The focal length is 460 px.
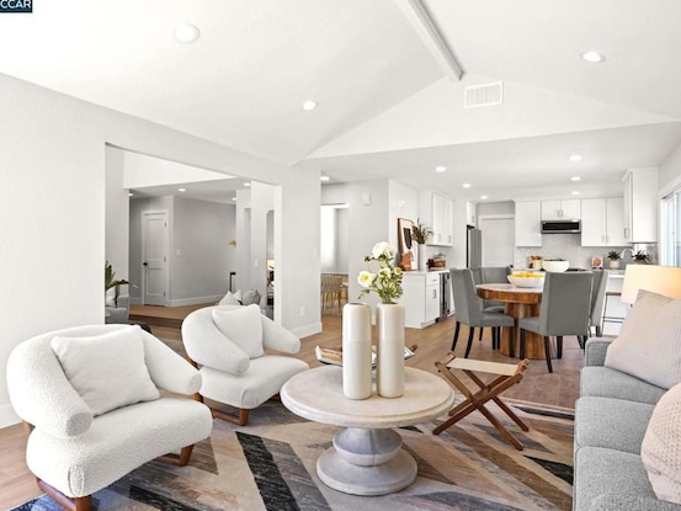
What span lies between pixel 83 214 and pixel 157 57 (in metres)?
1.31

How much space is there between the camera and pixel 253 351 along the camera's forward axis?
3504mm

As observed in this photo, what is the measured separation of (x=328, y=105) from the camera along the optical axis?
15.4ft

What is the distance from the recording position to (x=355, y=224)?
7.47 metres

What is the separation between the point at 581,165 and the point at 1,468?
641cm

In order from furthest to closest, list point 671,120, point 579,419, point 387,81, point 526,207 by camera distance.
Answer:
point 526,207 > point 387,81 > point 671,120 > point 579,419

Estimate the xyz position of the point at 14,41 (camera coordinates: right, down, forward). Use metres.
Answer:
(-1.99, -1.31, 2.88)

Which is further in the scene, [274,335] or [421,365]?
[421,365]

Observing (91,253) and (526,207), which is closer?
(91,253)

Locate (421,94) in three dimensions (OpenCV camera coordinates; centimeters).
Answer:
(88, -174, 499)

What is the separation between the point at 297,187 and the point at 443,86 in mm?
2234

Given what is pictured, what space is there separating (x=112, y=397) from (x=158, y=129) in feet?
8.59

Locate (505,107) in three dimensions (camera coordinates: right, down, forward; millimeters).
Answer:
(1628, -1456, 4538)

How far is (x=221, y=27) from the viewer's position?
10.5ft

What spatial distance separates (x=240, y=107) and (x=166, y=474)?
3.14 meters

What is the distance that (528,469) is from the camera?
245 centimetres

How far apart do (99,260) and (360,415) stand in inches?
105

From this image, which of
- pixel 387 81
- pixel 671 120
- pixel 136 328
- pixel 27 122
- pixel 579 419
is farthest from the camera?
pixel 387 81

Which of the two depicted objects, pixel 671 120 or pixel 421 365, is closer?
pixel 671 120

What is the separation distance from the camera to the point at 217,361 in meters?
3.09

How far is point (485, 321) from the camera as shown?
16.4ft

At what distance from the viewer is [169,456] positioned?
2.55 metres

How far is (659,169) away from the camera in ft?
19.2
